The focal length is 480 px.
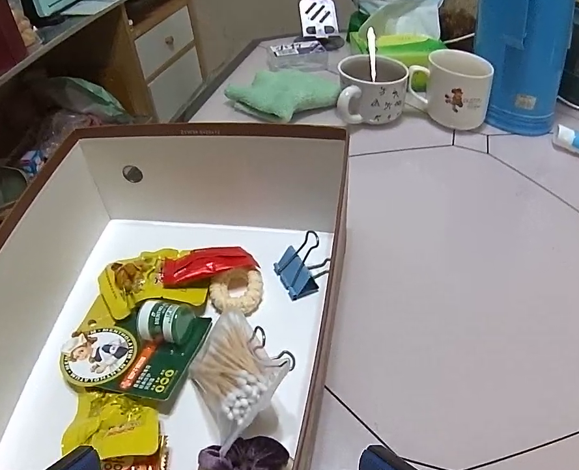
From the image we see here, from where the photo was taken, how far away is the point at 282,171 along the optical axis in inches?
16.23

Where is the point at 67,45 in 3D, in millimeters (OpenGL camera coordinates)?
(-547, 520, -1109)

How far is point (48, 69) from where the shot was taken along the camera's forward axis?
45.65 inches

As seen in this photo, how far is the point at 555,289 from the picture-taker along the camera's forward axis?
0.41m

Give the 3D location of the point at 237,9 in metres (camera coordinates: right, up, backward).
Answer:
(-0.128, 0.660, -1.298)

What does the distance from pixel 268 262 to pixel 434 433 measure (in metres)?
0.20

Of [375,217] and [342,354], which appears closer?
[342,354]

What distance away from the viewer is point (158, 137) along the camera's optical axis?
40.6 centimetres

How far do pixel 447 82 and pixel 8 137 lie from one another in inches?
42.47

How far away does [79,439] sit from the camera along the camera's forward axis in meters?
0.30

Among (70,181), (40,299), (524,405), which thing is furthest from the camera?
(70,181)

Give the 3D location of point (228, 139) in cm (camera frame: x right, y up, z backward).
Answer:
(-4.8, 8.0, -39.9)

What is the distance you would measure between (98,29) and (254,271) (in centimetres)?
96.3

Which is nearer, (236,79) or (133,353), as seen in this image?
(133,353)

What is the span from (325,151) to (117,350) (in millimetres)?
231

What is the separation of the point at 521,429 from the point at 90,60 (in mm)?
1224

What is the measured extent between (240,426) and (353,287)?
0.17m

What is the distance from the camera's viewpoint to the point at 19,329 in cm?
34.1

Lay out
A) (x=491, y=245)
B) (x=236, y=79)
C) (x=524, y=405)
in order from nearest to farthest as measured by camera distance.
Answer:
1. (x=524, y=405)
2. (x=491, y=245)
3. (x=236, y=79)

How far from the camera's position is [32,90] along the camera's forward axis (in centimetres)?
114.5

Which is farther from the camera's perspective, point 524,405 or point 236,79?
point 236,79

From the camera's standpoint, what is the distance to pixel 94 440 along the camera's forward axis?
291 millimetres

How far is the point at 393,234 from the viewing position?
459 mm
